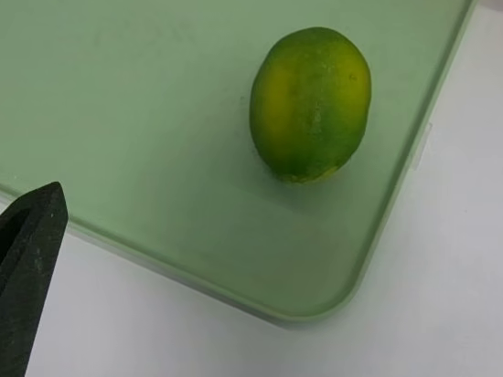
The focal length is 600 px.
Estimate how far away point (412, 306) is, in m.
0.319
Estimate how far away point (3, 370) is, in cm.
8.8
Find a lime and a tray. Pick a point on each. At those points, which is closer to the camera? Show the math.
Lime: at (310, 104), depth ≈ 29.1 cm
Tray: at (59, 78), depth ≈ 39.2 cm
Comparison: 29.1 < 39.2
Closer: lime
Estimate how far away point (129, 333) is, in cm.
33.8
